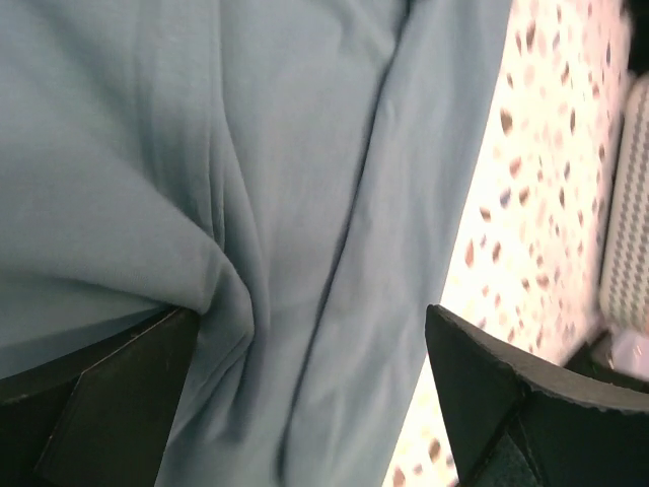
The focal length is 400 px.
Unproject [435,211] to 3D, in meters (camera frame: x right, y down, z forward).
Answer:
(0.063, -0.021, 0.237)

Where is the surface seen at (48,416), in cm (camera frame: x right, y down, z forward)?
(-5.0, 3.0, 7.0)

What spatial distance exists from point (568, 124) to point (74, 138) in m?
0.389

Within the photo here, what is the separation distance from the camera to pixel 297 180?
0.573 ft

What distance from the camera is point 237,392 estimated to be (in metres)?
0.167

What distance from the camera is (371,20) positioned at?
18.8 cm

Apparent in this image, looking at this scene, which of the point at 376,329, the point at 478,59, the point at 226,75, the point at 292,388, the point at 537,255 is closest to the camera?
the point at 226,75

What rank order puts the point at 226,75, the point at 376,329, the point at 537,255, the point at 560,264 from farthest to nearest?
the point at 560,264 → the point at 537,255 → the point at 376,329 → the point at 226,75

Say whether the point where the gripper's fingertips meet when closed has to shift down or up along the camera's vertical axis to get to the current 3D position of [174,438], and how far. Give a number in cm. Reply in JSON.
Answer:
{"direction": "down", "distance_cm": 5.0}

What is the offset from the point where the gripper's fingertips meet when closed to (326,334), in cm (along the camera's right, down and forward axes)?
(0.6, 1.8, 4.6)

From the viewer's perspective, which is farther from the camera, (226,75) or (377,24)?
(377,24)

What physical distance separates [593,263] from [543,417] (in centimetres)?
49.1

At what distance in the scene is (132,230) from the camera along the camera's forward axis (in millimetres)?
124

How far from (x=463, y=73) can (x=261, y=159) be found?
0.497ft

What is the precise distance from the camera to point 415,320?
23.6 cm

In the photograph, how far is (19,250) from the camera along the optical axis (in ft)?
0.359

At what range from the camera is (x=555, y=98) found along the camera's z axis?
0.333 meters

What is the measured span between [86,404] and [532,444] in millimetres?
88

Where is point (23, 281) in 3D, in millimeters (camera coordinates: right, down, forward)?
(-89, 10, 113)

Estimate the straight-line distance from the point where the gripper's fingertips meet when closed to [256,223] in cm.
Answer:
4.3

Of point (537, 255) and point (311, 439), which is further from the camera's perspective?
point (537, 255)

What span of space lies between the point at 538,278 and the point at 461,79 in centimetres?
21.8

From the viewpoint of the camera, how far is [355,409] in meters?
0.212

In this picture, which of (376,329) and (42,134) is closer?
(42,134)

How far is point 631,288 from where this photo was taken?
467mm

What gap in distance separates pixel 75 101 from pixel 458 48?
0.674 ft

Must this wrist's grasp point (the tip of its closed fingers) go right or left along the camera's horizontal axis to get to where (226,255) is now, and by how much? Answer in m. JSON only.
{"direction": "left", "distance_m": 0.032}
